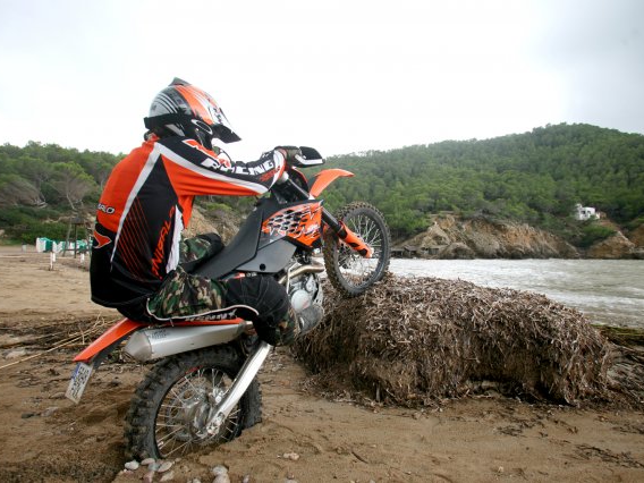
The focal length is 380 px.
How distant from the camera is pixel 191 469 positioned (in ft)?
6.72

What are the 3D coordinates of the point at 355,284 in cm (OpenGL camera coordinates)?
(37, -46, -415)

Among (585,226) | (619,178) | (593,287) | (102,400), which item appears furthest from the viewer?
(619,178)

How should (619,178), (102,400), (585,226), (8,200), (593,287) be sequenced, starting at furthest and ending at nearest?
(619,178)
(585,226)
(8,200)
(593,287)
(102,400)

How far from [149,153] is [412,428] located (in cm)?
242

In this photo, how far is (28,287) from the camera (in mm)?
9745

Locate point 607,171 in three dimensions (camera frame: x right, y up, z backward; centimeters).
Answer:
(5797, 1415, -7647)

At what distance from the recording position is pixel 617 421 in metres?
2.86

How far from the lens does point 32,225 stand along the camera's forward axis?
3558 cm

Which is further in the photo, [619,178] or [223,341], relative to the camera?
[619,178]

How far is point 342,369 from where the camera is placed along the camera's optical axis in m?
3.57

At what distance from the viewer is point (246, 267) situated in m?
2.48

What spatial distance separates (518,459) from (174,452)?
206 cm

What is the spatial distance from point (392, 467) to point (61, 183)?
48549mm

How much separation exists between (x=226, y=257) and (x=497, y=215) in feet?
206

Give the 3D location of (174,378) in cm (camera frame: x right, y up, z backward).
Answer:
(-81, -75, -211)

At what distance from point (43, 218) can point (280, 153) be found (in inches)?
1773

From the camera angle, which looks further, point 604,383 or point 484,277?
point 484,277

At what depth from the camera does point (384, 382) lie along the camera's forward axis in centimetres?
310

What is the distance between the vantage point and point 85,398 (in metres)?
3.16

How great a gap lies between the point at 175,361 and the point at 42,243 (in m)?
32.2

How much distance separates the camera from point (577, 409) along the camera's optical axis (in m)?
3.04

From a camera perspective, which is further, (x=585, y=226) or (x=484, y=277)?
(x=585, y=226)
